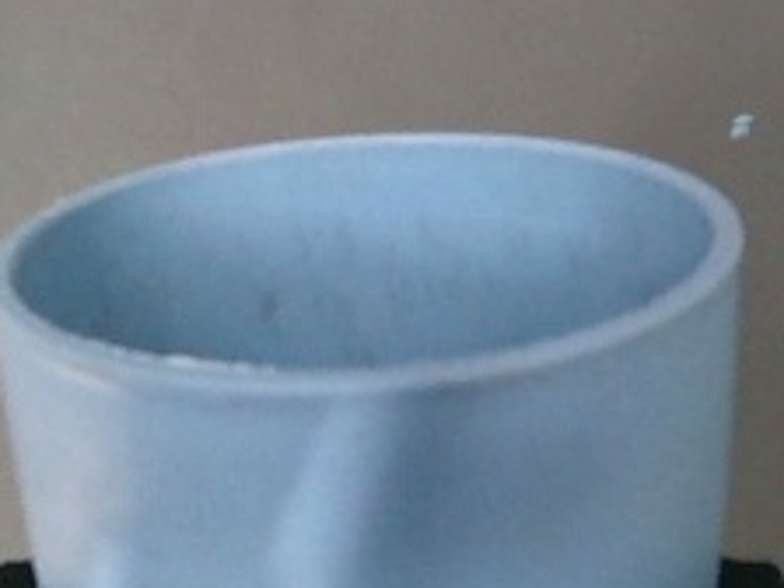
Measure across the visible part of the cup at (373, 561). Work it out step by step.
Actual size: about 6.6 cm
Endpoints: (36, 561), (715, 561)
Apparent size = 715 - 36 = 679 px
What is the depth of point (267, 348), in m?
0.194
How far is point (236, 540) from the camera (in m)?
0.109
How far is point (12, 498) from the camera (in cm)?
59.4
